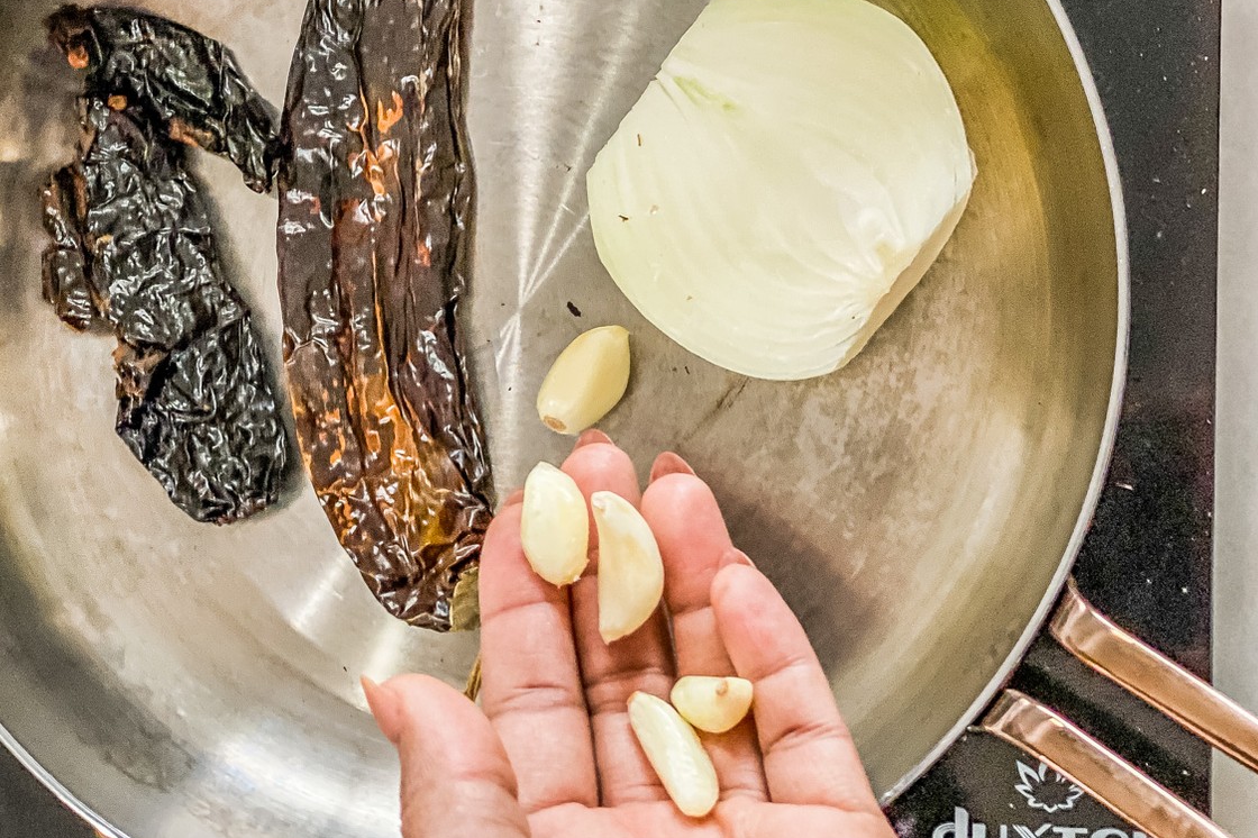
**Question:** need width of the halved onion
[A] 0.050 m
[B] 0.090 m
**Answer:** B

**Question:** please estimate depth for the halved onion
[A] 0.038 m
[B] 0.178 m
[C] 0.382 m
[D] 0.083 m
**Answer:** C

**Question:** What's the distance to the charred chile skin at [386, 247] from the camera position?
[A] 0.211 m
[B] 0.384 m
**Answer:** B

